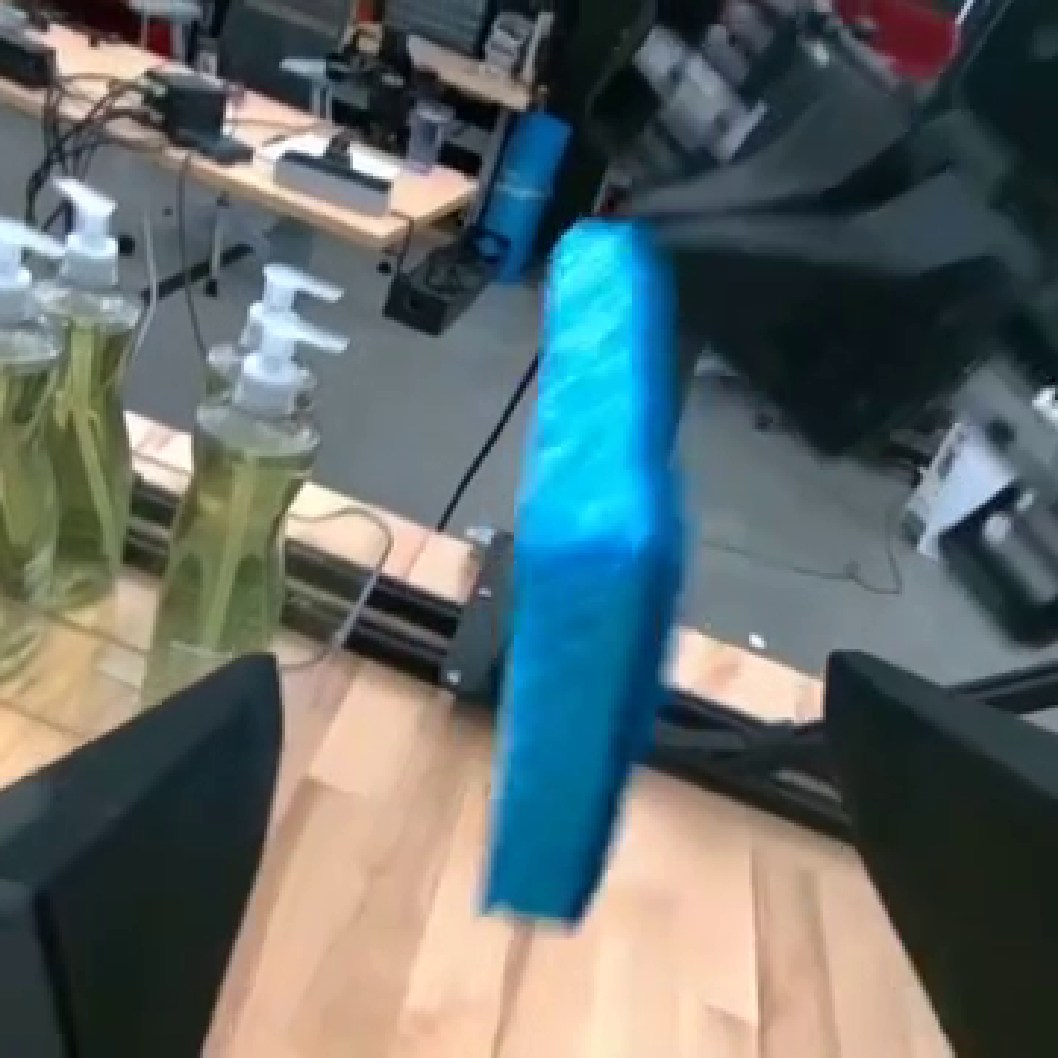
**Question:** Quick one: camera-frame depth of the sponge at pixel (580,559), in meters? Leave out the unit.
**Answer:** 0.095

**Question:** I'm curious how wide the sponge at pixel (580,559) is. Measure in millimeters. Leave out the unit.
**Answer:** 17

